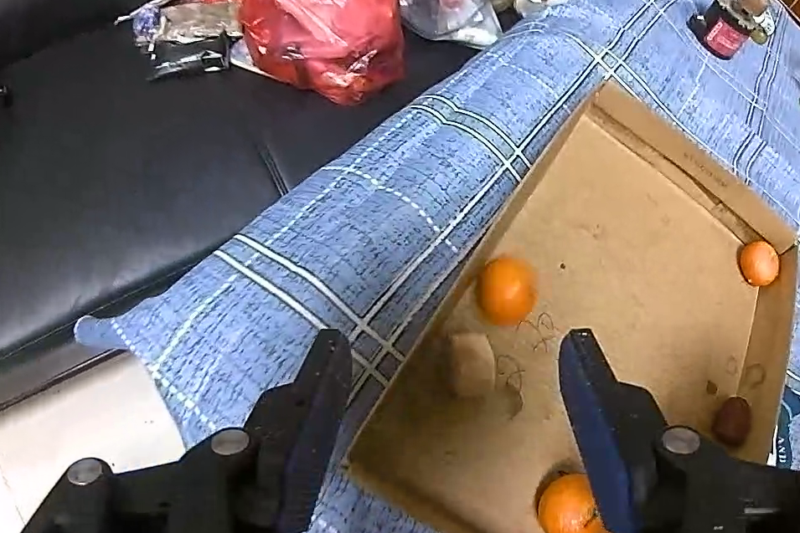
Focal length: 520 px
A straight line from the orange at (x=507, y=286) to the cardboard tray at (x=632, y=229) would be 13 cm long.
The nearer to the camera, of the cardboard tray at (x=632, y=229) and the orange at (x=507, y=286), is the orange.
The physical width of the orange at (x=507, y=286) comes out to 3 cm.
